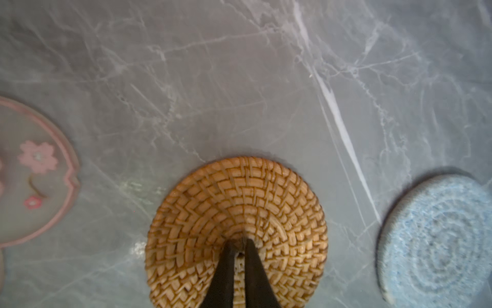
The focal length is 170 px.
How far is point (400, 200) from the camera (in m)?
0.12
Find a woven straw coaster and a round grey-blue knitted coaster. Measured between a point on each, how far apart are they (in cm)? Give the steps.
Woven straw coaster: pixel (243, 197), depth ≈ 9.7 cm
Round grey-blue knitted coaster: pixel (434, 247), depth ≈ 12.2 cm
Offset in the image plane ≈ 14.2 cm
Depth offset = 12.2 - 9.7 = 2.5 cm
Distance = √(offset in the image plane² + depth offset²) = √(14.2² + 2.5²) = 14.4 cm
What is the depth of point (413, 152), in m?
0.12
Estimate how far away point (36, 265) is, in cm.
8.8
